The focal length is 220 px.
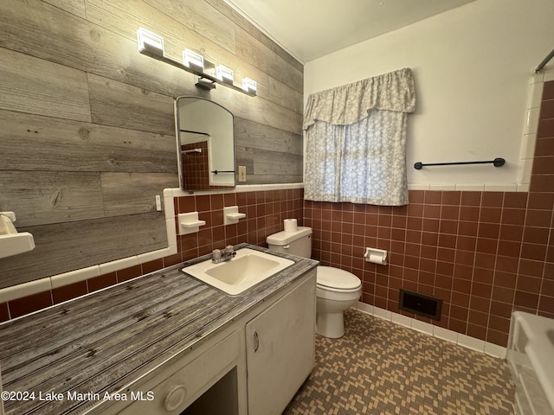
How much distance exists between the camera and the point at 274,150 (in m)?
1.95

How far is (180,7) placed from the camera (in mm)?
1223

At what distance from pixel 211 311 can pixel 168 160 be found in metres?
0.83

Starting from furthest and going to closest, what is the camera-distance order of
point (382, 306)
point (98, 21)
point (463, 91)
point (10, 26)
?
point (382, 306) > point (463, 91) > point (98, 21) > point (10, 26)

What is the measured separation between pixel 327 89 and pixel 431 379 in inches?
94.6

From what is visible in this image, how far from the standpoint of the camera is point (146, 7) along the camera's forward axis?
1.09 m

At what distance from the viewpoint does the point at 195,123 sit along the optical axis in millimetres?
1320

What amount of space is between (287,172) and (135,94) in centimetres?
135

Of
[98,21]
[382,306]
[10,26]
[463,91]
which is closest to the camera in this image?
[10,26]

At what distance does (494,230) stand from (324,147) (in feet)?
4.69

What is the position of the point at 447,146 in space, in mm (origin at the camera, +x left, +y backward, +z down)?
(-1290, -1650, -460)

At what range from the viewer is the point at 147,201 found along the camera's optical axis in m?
1.14

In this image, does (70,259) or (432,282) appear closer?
(70,259)

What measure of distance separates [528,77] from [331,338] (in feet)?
7.44

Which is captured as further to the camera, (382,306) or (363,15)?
(382,306)

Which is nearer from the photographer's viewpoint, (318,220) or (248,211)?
(248,211)

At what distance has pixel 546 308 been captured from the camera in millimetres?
1432

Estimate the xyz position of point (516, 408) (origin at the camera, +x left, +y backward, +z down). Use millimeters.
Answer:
(-1296, -1185, 1090)

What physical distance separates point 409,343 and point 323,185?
1.49 meters

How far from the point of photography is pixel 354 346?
5.62 ft

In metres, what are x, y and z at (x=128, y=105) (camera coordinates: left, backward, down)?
(0.71, -1.05, -0.49)

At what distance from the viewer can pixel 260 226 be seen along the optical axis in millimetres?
1844

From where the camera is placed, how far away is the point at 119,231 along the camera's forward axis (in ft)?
3.47
